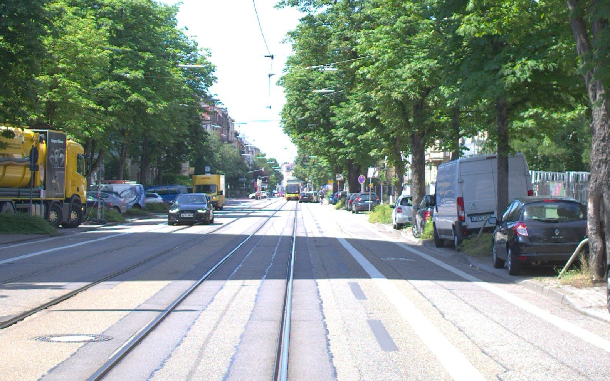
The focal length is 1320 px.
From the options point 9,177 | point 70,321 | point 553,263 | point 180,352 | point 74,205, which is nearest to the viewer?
point 180,352

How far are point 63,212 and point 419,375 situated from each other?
4211 centimetres

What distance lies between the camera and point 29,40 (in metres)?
43.0

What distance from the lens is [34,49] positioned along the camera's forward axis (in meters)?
44.8

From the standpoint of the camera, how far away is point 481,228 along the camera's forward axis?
3392cm

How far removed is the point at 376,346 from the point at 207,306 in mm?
4666

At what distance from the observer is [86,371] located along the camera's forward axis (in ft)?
35.8

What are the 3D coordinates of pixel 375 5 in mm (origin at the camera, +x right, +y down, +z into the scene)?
(2590, -6707, 48267)

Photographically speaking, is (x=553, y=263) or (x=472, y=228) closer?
(x=553, y=263)

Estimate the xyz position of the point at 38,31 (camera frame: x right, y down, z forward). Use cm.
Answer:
(-848, -502, 4208)

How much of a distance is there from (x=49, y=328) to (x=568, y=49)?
18.0 m

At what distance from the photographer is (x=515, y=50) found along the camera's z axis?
29699mm

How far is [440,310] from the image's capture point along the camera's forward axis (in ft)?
55.8

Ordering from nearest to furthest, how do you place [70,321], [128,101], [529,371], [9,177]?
[529,371]
[70,321]
[9,177]
[128,101]

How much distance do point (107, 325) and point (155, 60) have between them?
193 feet

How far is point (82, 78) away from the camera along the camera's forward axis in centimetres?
6045

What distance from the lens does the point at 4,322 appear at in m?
14.7

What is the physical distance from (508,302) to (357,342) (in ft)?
20.4

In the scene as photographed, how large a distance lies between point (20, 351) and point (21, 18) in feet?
102

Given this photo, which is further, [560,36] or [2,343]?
[560,36]

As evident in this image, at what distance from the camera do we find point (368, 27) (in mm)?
49709

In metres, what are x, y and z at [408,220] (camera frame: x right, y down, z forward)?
(4.31, 1.25, 55.00)

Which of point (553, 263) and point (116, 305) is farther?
point (553, 263)
